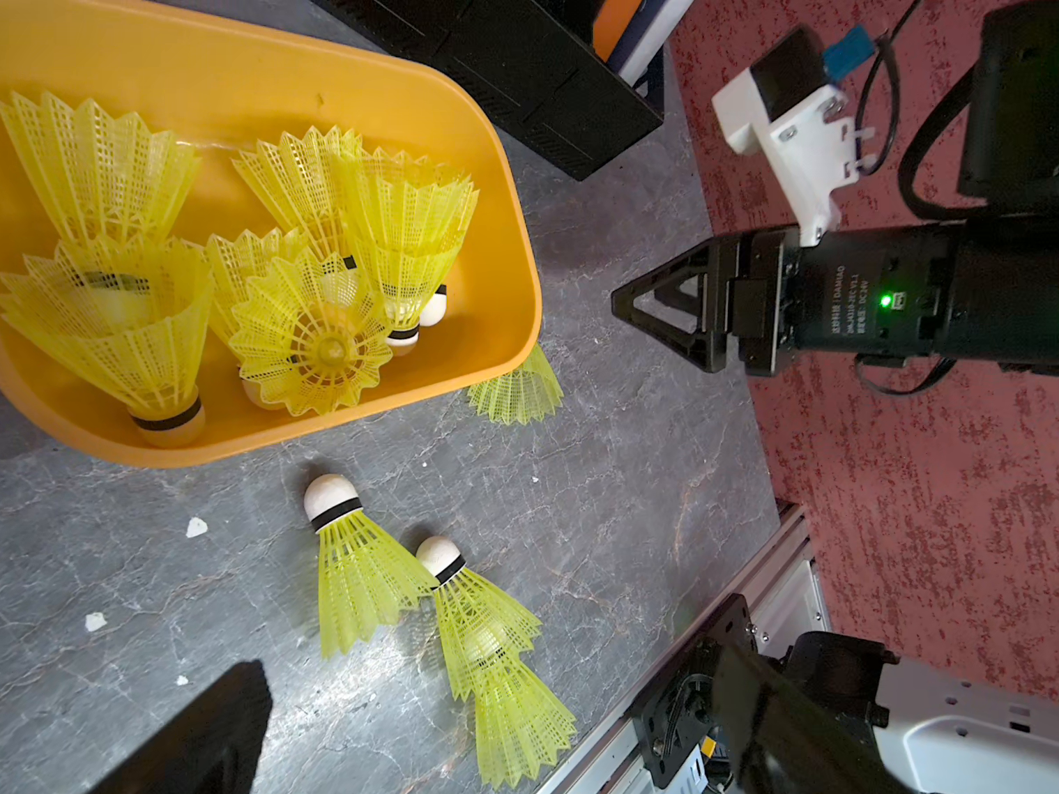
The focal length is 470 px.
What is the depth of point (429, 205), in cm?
21.9
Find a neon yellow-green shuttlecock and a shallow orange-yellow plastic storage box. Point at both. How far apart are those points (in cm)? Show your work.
Neon yellow-green shuttlecock: at (111, 176), depth ≈ 18.0 cm
Shallow orange-yellow plastic storage box: at (228, 82), depth ≈ 21.7 cm
Gap in the image plane ≈ 6.3 cm
Depth gap = 21.7 - 18.0 = 3.7 cm
Distance = √(gap in the image plane² + depth gap²) = √(6.3² + 3.7²) = 7.3 cm
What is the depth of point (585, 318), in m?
0.42
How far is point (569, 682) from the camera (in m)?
0.36
